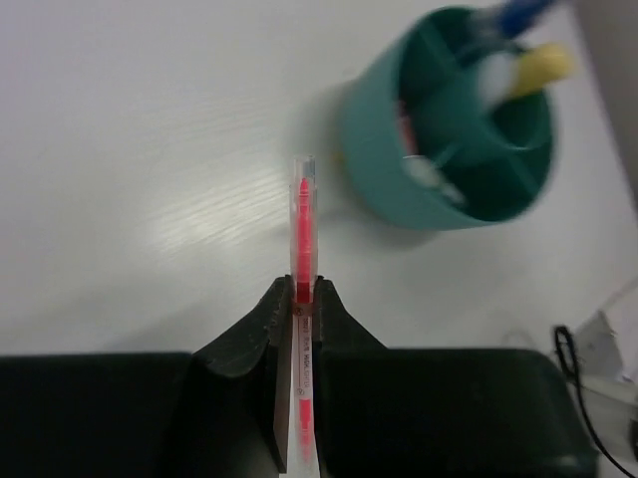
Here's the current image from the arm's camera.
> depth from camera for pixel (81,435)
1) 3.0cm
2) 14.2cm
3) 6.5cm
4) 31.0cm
1) 3.0cm
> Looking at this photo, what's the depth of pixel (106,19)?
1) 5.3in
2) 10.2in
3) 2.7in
2) 10.2in
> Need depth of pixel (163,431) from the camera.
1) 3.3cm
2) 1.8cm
1) 3.3cm
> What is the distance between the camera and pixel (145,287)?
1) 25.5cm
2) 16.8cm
1) 25.5cm
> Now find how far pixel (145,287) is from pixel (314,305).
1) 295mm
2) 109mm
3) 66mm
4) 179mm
4) 179mm
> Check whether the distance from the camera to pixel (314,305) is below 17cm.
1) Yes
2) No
1) Yes
